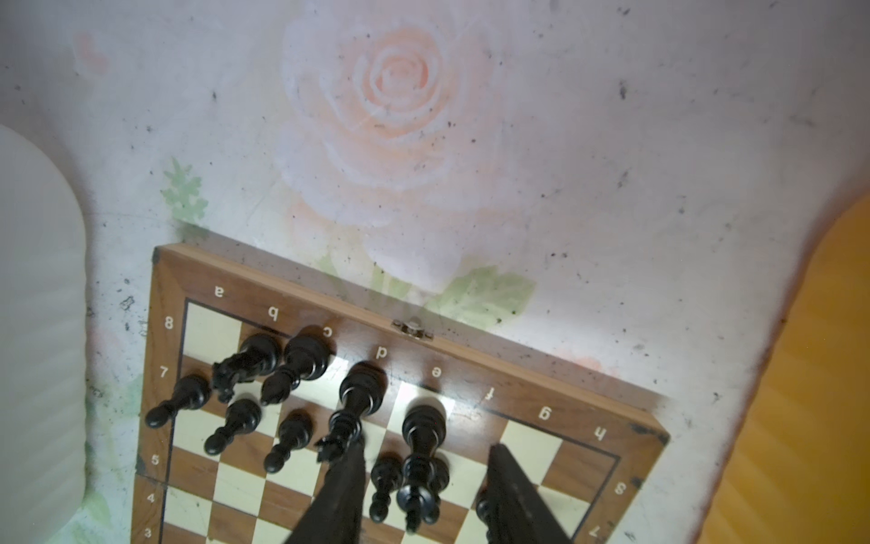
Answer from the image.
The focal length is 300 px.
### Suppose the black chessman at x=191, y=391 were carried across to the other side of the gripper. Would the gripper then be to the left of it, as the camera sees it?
yes

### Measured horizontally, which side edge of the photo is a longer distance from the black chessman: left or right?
right

